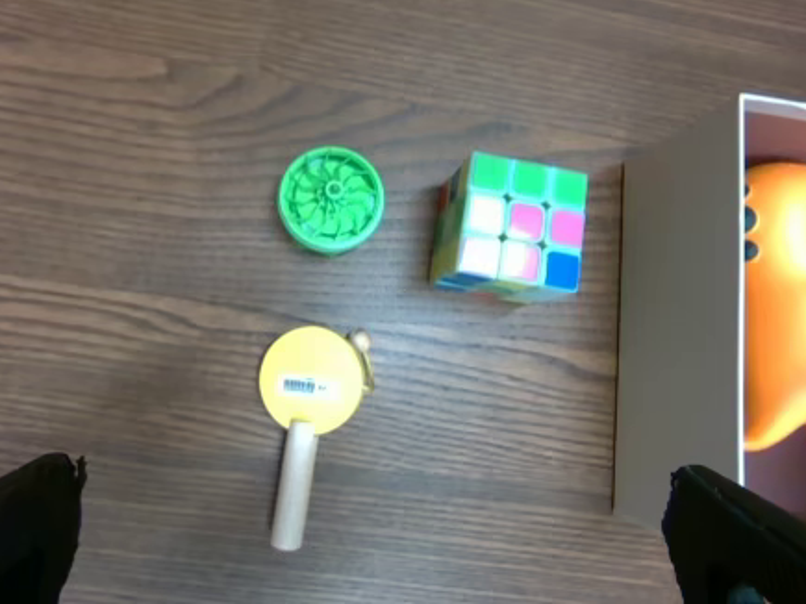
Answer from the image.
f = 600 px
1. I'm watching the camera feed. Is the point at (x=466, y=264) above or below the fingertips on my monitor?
above
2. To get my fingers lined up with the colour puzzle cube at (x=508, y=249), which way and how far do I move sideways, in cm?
right 5.8 centimetres
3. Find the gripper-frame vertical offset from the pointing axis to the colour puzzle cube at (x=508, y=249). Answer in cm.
down 3.5 centimetres
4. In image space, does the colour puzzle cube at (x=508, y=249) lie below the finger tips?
no
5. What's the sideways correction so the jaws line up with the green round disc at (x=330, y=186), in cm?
left 2.2 centimetres
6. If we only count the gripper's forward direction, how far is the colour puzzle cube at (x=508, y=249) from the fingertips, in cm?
17.1 centimetres
